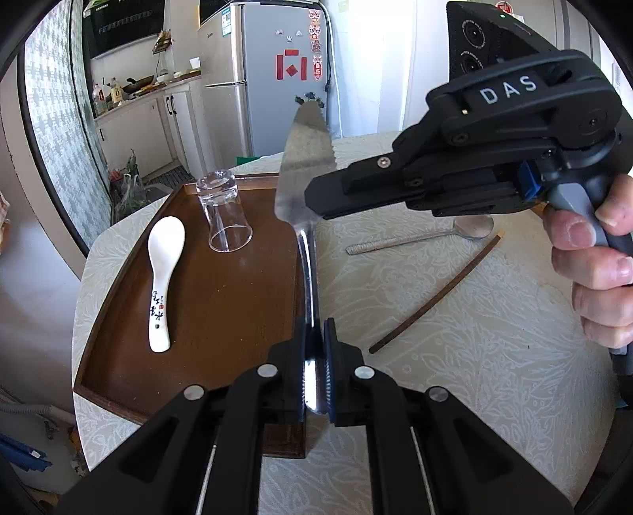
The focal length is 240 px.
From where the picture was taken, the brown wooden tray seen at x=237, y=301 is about 18 centimetres away.
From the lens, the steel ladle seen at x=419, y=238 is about 24 centimetres away.
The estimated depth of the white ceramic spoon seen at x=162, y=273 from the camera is 18 centimetres.
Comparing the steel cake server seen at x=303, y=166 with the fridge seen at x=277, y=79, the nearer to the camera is the steel cake server.
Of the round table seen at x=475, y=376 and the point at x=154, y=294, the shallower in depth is the round table seen at x=475, y=376.
